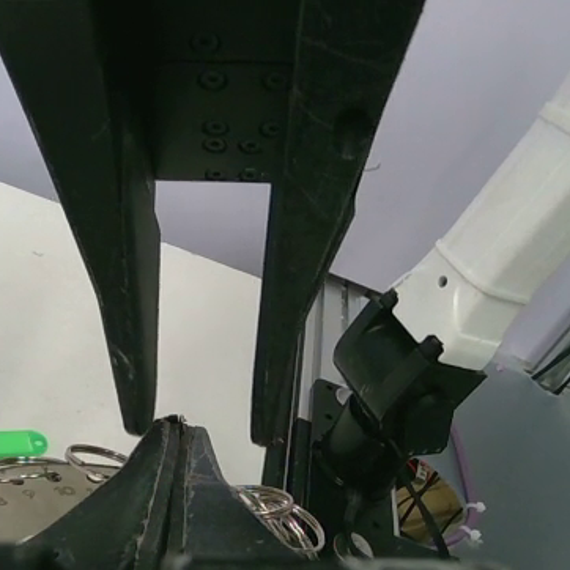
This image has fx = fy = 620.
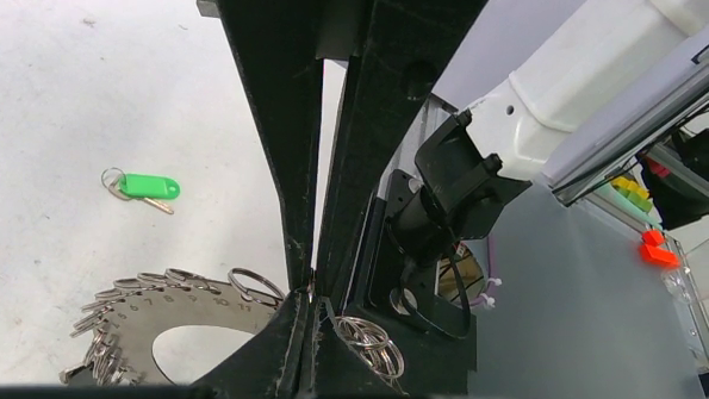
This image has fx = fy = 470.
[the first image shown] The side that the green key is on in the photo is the left.
